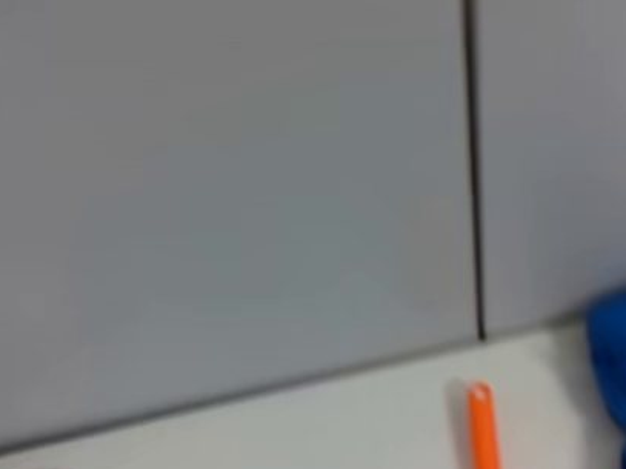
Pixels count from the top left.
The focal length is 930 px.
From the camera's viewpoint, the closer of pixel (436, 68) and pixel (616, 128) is pixel (436, 68).
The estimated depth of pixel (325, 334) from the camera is 0.50 metres.
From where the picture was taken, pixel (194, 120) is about 0.34 metres away.
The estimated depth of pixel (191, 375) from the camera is 0.52 metres.
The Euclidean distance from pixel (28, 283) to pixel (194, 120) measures 0.12 metres.
